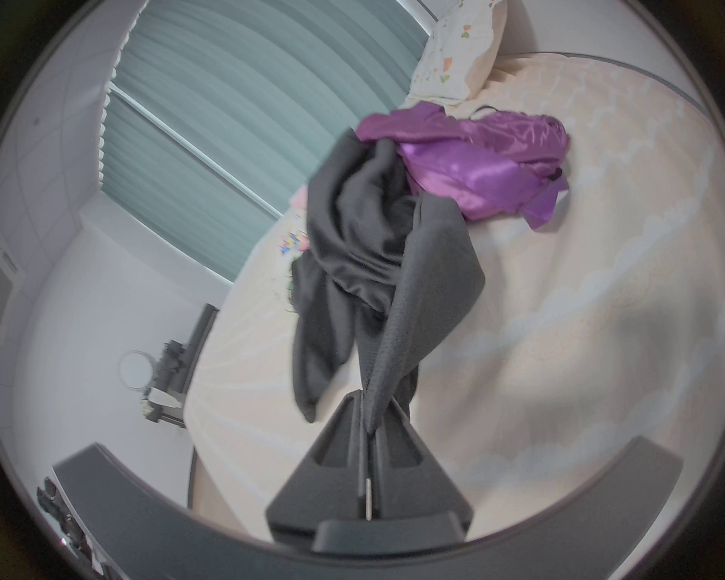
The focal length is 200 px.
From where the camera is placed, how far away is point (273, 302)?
0.425m

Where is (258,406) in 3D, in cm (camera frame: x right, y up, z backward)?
(-16.3, -18.2, -25.9)

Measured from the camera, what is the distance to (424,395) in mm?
118

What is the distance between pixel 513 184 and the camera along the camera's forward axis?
0.348 feet

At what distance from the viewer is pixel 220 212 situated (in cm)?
167.0

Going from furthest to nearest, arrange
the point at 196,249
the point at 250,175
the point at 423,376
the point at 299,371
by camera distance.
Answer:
the point at 196,249, the point at 250,175, the point at 299,371, the point at 423,376

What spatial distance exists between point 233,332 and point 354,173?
690mm

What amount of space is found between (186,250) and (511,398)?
3.235 m

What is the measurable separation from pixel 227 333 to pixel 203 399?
28.1cm

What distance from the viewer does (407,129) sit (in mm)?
168

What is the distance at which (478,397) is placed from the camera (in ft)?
0.310

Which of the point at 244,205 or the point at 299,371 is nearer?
the point at 299,371

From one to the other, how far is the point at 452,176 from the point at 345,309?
0.148 meters

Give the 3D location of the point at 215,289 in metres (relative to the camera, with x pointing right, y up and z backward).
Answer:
(-2.063, 0.013, -2.372)

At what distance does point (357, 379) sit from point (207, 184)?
7.192ft

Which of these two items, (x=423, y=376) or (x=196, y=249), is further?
(x=196, y=249)

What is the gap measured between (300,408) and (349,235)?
164 mm

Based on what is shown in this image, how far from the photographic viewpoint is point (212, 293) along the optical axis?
231.5 cm

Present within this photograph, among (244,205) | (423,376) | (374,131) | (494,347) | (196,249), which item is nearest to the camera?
(494,347)

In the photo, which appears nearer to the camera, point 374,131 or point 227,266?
point 374,131

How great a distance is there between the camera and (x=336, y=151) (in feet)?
0.550

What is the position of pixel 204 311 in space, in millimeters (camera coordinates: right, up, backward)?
(-2098, -283, -2161)

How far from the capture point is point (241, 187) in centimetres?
145.5
